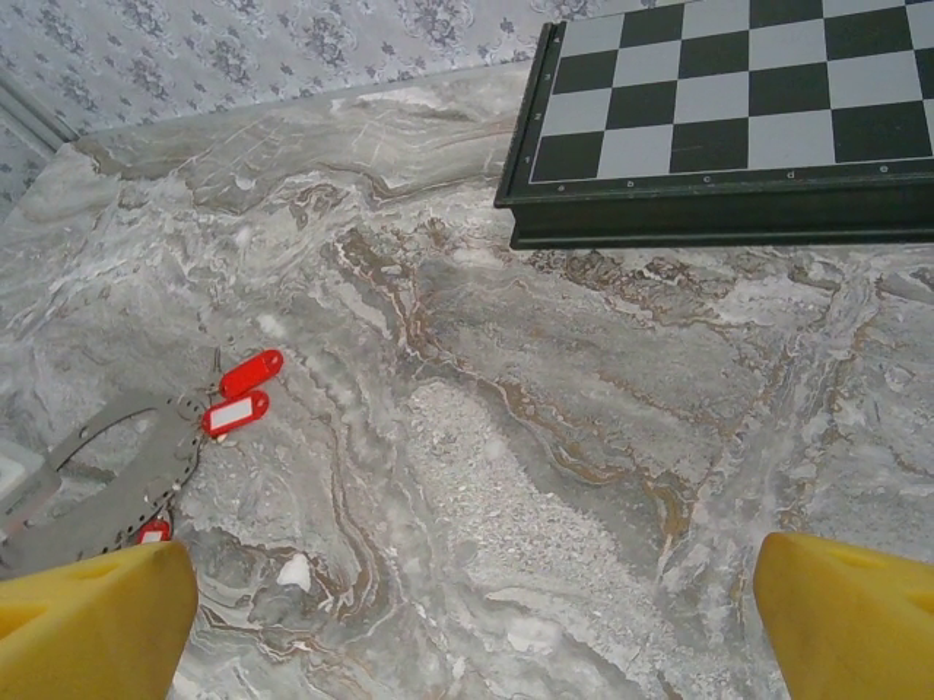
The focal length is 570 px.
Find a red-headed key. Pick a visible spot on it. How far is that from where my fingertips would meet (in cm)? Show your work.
Where the fingertips would meet: at (475, 566), depth ≈ 9.3 cm
Red-headed key: at (260, 368), depth ≈ 39.2 cm
Forward = object depth − fingertip depth = 39.2 − 9.3 = 29.9 cm
Right of the fingertips ≈ -14.4 cm
Down from the fingertips ≈ -2.3 cm
Total distance = √(forward² + right² + down²) = √(29.9² + (-14.4)² + (-2.3)²) = 33.3 cm
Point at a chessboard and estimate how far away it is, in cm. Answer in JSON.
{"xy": [708, 123], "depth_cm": 32.3}
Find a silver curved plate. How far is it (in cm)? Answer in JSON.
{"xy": [102, 524], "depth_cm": 36.7}
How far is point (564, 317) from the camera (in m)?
0.336
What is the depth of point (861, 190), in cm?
27.7
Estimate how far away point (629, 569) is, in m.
0.257
